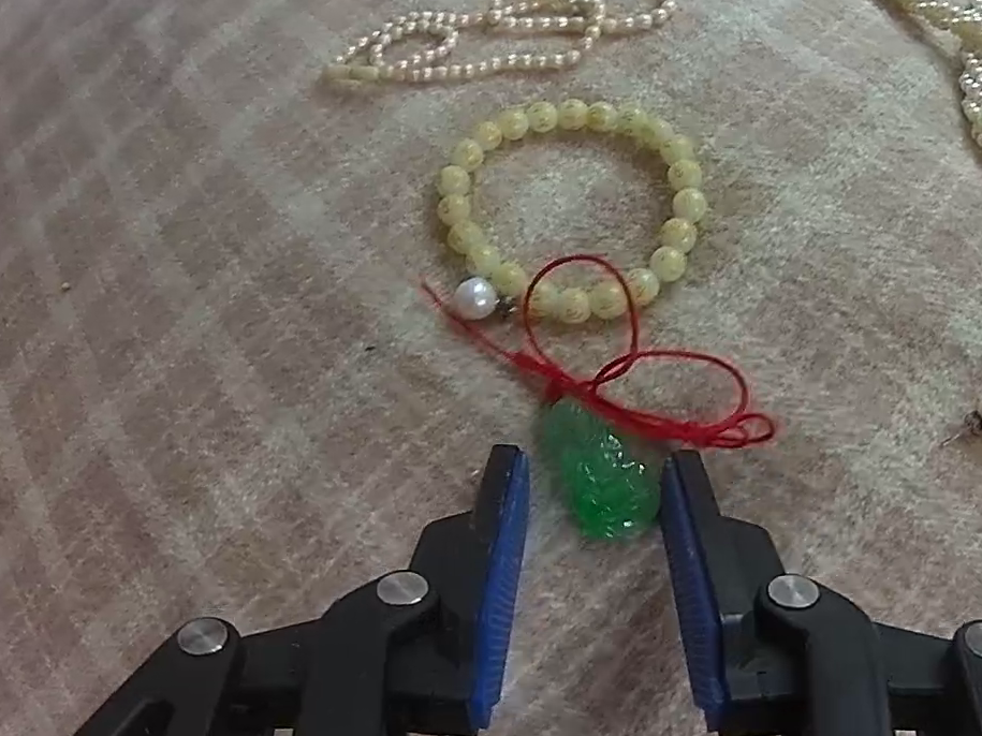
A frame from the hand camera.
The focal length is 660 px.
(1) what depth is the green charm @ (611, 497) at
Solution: 12 centimeters
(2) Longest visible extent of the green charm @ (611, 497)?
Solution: 3 centimeters
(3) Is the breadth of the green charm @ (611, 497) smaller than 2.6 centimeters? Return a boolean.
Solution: true
